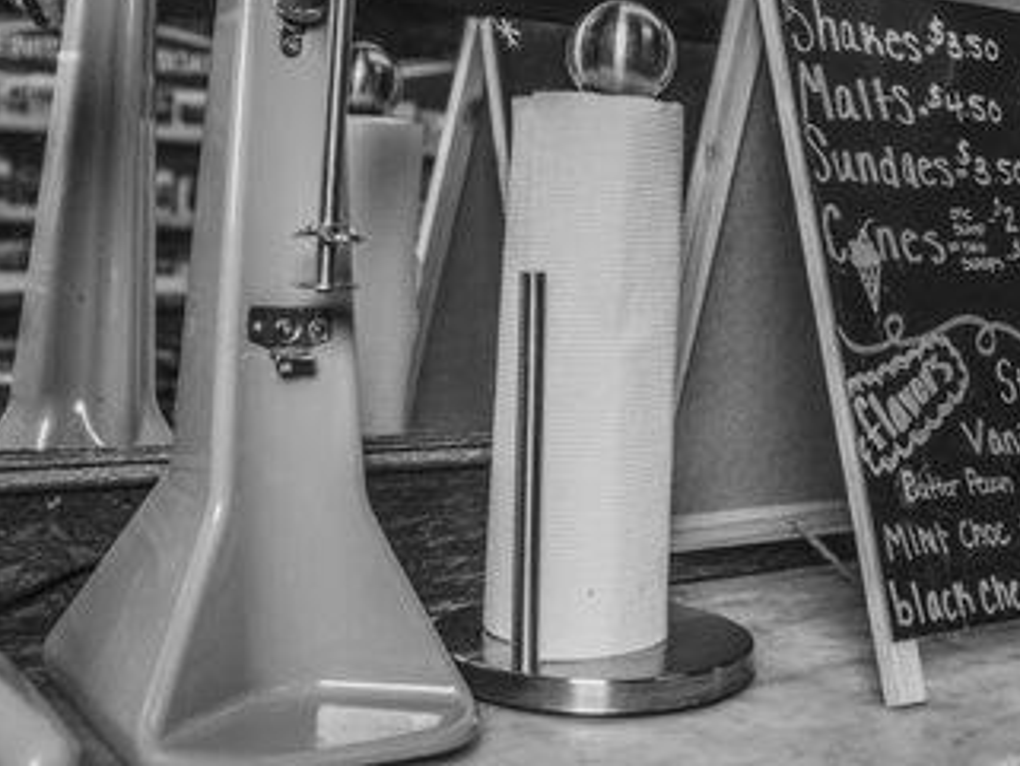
To fit around the paper towel roll at (592, 367), the fingers should spread 8.6 centimeters.
Measured along its longest side, the paper towel roll at (592, 367) is about 26.8 centimeters.
By my estimate, the chalkboard menu sign at (977, 313) is 116.9 centimeters from the camera.
The paper towel roll at (592, 367) sits 102.5 centimeters from the camera.
